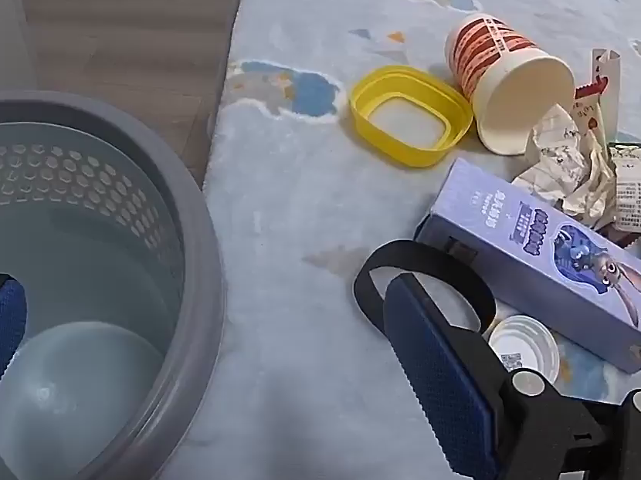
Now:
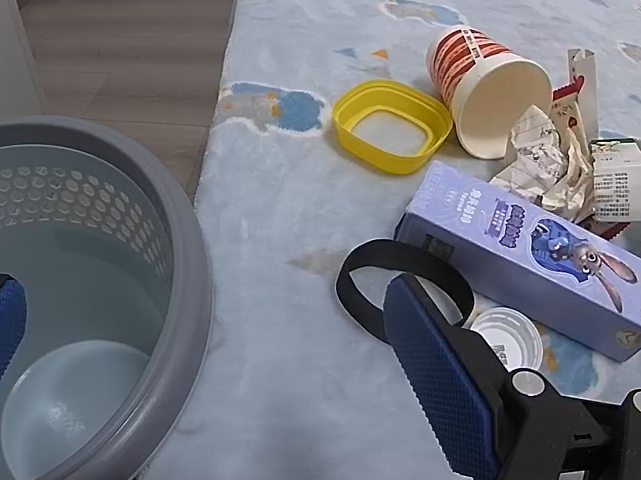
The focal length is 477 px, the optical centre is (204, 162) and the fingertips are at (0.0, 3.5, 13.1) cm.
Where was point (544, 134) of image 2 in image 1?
[567, 136]
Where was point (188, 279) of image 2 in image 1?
[200, 276]
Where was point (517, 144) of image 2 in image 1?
[539, 144]
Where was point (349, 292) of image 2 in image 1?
[368, 293]
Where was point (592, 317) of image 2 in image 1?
[609, 329]
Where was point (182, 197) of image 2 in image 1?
[191, 184]
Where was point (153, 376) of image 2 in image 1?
[166, 382]
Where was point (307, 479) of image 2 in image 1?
out of view
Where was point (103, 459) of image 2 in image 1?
[115, 471]
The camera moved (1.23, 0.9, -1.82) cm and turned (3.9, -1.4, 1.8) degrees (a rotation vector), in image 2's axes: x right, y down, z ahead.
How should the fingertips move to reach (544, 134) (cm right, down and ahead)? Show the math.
Match in image 1: (567, 136)
Lens distortion: too large to triangulate
Estimated depth ≈ 21.9 cm
Right of the camera ≈ 19.2 cm
Down from the camera ≈ -1.6 cm
Offset = (right, down, depth) - fingertips = (19.2, -1.6, 21.9) - (0.0, 3.5, 13.1) = (19.2, -5.1, 8.8) cm
Between the fingers? no
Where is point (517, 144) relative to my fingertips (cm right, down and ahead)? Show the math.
Match in image 1: (539, 144)
Lens distortion: too large to triangulate
Estimated depth ≈ 23.3 cm
Right of the camera ≈ 18.1 cm
Down from the camera ≈ -1.0 cm
Offset = (right, down, depth) - fingertips = (18.1, -1.0, 23.3) - (0.0, 3.5, 13.1) = (18.1, -4.5, 10.2) cm
Between the fingers? no
